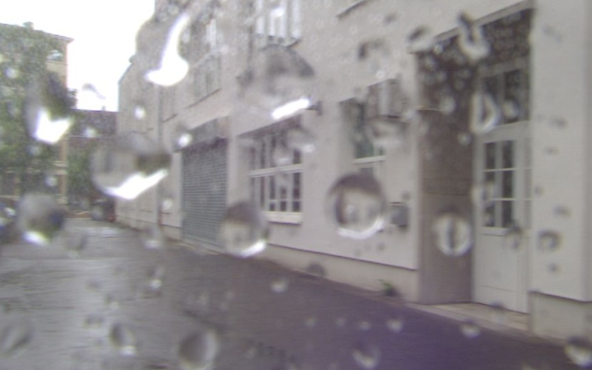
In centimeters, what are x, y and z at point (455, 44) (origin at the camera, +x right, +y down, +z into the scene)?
(210, -177, 879)

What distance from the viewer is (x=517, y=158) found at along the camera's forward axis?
10217 millimetres

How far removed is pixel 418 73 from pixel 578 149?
10.7ft

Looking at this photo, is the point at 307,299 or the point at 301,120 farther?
the point at 301,120

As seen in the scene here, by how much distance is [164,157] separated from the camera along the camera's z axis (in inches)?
1132

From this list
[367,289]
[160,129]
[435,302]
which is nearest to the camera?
[435,302]

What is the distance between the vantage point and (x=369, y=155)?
12.2 metres

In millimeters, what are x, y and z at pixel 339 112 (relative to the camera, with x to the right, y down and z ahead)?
(792, -1241, 12054)

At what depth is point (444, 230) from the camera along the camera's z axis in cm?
948

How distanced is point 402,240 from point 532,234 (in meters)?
1.95

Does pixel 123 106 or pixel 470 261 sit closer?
pixel 470 261

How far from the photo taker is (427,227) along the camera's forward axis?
944 cm

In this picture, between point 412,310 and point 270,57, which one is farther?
point 270,57

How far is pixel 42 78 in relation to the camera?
5245 cm

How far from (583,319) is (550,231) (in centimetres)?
94

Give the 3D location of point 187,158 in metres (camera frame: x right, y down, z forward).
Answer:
(-3.88, -0.92, 24.20)

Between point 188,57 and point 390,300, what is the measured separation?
1669cm

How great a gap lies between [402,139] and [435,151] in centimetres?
64

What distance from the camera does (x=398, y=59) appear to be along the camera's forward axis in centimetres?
1002

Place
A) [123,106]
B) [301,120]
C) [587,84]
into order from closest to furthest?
[587,84]
[301,120]
[123,106]

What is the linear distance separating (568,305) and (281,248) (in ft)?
28.4

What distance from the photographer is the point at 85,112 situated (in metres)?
55.2

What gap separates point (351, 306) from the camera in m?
9.44
